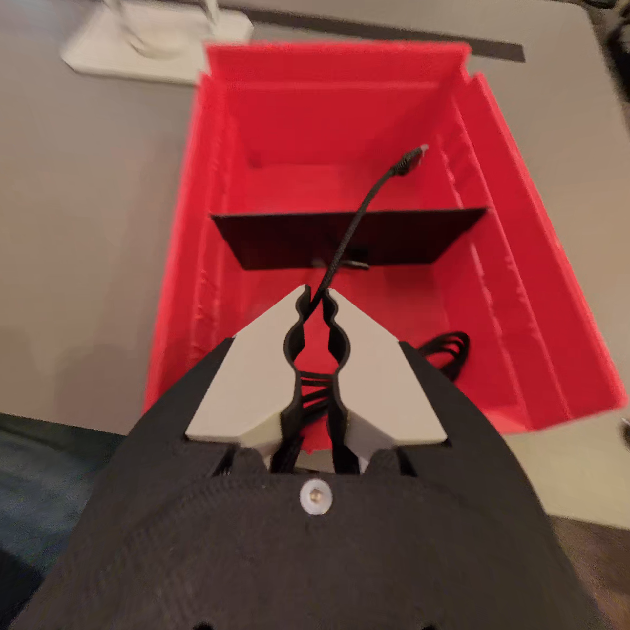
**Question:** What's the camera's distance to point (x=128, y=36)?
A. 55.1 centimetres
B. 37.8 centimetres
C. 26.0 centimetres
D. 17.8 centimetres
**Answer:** B. 37.8 centimetres

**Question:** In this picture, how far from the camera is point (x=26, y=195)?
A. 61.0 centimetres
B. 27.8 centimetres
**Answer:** B. 27.8 centimetres

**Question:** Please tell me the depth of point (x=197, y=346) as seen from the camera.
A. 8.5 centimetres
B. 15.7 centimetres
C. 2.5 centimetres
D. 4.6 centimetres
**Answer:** B. 15.7 centimetres

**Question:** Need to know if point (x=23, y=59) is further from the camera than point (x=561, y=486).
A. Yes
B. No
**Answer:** A. Yes

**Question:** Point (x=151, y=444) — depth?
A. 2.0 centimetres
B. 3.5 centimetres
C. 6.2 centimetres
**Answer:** C. 6.2 centimetres

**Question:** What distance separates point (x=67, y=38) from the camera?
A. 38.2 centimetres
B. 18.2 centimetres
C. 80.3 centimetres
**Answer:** A. 38.2 centimetres

